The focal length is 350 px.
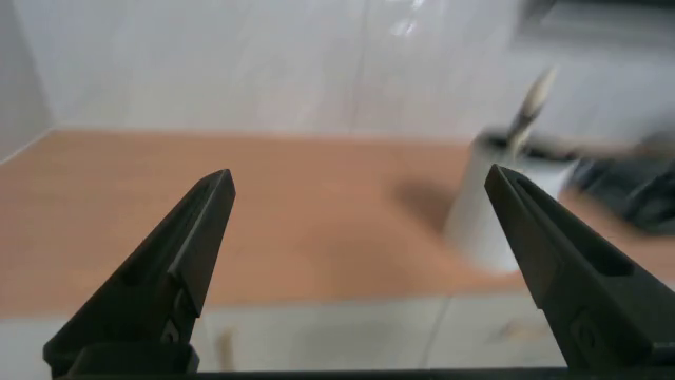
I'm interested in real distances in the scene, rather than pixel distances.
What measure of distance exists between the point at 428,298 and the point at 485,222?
0.152 metres

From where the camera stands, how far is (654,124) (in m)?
1.201

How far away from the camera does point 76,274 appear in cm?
46.4

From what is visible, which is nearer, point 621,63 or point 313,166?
point 313,166

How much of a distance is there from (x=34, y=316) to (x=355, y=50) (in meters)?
0.832

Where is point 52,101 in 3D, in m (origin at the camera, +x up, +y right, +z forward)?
(0.227, -0.712, 0.841)

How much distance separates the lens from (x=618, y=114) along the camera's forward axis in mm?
1153

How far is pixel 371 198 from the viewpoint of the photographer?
714mm

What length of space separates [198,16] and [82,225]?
1.766 feet

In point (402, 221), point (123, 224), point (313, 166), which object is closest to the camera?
point (123, 224)

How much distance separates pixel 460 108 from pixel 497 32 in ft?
0.731

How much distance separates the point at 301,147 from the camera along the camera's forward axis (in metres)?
0.896

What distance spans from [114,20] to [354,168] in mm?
653

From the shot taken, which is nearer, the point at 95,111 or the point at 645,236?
the point at 645,236

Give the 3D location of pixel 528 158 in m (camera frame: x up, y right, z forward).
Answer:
(0.049, 0.278, 0.490)

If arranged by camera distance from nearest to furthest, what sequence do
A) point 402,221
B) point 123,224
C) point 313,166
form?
1. point 123,224
2. point 402,221
3. point 313,166

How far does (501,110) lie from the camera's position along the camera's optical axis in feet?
3.512

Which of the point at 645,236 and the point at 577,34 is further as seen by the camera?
the point at 577,34

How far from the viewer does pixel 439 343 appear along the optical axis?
2.166 ft

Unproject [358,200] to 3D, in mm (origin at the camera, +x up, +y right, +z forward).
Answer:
(-15, 44, 708)

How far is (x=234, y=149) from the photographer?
2.775 ft

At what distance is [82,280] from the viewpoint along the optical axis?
18.04 inches

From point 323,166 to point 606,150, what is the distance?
106.4cm
